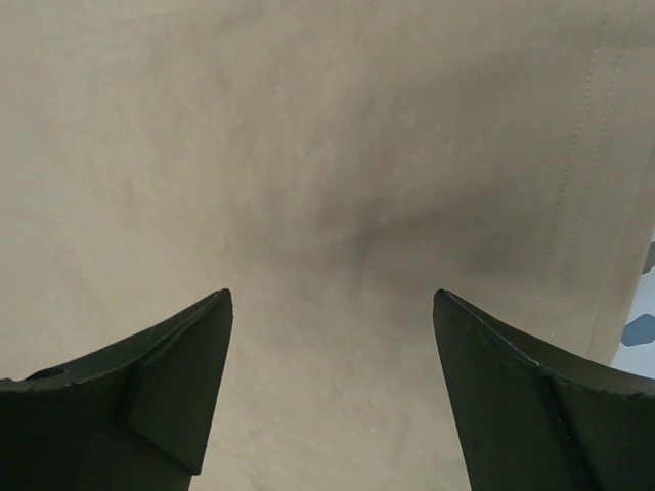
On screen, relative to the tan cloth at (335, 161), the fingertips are lower.
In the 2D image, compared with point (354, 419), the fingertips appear higher.
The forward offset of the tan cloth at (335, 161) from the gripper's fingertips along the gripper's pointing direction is 5.2 centimetres.
